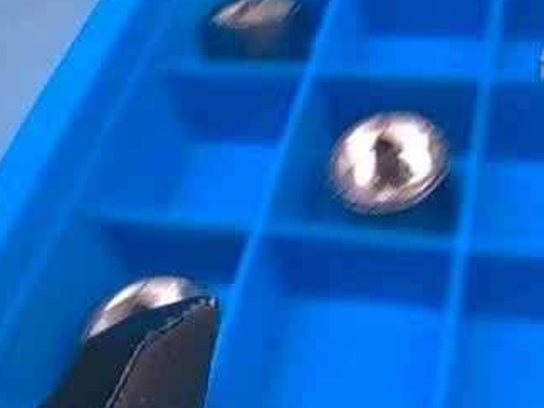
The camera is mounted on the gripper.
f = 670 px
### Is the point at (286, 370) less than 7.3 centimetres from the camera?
Nope.

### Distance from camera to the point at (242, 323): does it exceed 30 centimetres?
Nope.

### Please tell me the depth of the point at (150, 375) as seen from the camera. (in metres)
Close to 0.078 metres.

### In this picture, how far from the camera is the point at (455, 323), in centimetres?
I'd say 15.0 centimetres.

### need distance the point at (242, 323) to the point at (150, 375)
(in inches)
roughly 3.4 inches

